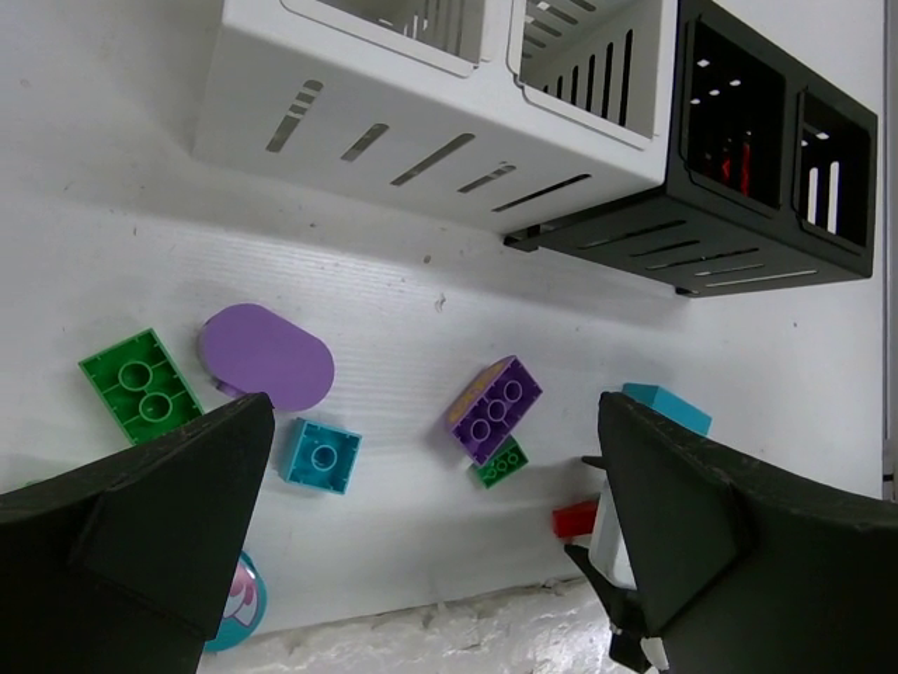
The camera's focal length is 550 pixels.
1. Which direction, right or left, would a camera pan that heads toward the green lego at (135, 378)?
left
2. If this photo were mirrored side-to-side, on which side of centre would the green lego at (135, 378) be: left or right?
right
